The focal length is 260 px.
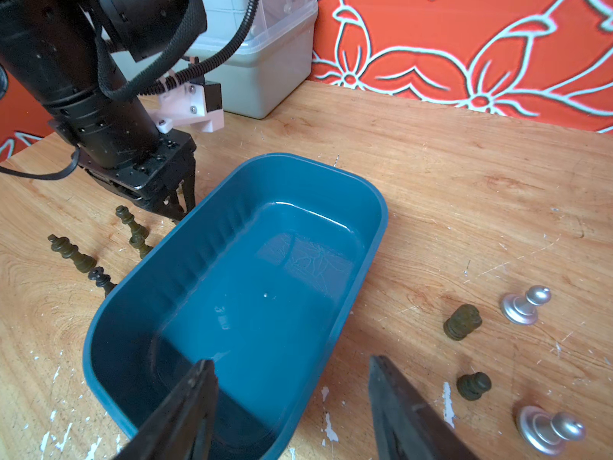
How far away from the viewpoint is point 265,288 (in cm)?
26.3

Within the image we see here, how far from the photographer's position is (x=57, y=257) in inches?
11.98

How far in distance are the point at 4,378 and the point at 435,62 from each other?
677 mm

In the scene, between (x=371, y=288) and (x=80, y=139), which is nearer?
(x=80, y=139)

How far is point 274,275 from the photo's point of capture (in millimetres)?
272

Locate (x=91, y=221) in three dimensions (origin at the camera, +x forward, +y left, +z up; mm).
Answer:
(337, 297, 11)

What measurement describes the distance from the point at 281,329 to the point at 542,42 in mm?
502

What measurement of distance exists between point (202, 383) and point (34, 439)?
0.801 ft

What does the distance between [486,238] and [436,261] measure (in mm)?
65

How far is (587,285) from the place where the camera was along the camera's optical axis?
0.254 meters

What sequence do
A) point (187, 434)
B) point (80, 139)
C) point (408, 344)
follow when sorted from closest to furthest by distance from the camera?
point (187, 434)
point (80, 139)
point (408, 344)

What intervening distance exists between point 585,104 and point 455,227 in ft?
1.001

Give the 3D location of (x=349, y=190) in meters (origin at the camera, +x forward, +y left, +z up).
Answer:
(0.271, -0.043, 0.039)

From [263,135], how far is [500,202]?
1.138 feet

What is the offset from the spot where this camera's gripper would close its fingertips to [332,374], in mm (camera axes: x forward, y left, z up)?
(122, -26, -63)

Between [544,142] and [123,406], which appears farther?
[544,142]

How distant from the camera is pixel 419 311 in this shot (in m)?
0.246

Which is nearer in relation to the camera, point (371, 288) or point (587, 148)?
point (371, 288)

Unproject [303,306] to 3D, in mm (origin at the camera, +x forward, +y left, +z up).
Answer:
(250, 4, -69)

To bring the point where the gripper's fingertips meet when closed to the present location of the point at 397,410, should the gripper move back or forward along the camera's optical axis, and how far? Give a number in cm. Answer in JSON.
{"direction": "back", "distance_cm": 1.9}

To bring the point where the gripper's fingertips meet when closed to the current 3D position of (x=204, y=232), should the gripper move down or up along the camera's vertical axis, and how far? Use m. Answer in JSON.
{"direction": "up", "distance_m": 0.046}

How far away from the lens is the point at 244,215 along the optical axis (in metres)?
0.305

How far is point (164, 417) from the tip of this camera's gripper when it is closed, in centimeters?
4.4

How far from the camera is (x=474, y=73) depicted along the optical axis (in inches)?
17.03

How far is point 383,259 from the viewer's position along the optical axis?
0.279 meters

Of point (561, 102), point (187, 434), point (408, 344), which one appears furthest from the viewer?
point (561, 102)

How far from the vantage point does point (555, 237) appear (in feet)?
0.939
